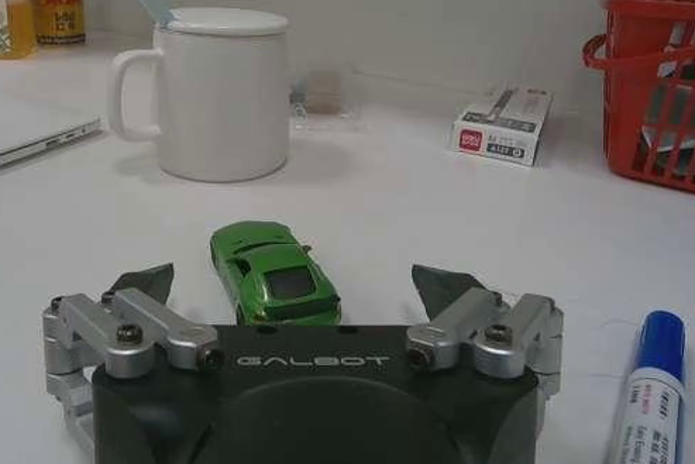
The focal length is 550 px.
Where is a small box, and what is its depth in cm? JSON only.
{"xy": [502, 123], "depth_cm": 39.8}
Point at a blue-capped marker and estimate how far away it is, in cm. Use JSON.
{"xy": [647, 402], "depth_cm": 16.6}
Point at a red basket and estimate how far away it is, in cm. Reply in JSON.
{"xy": [668, 90], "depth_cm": 32.7}
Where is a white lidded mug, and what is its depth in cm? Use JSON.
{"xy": [210, 98], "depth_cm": 32.5}
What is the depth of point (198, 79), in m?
0.32
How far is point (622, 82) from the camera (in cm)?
34.4
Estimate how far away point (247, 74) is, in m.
0.32
